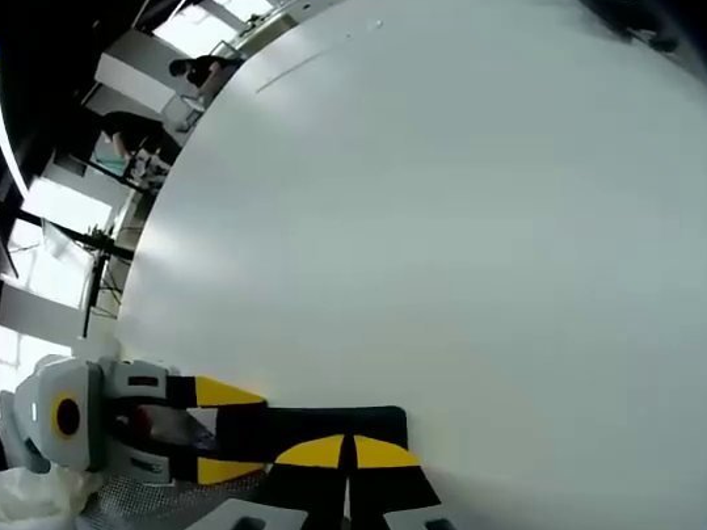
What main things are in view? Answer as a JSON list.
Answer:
["white table", "yellow-tipped gripper fingers", "grey and white robot gripper", "black flat object", "people", "windows"]
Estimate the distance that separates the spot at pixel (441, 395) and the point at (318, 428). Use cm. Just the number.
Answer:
6.7
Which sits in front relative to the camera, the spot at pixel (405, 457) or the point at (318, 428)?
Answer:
spot at pixel (405, 457)
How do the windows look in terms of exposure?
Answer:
The windows are overexposed and look bright white.
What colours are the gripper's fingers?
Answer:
The gripper's fingers are black with yellow tips.
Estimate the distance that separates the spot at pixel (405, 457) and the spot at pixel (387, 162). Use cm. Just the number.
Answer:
18.1
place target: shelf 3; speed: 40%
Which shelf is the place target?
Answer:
Shelf 3
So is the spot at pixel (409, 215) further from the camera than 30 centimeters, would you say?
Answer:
no
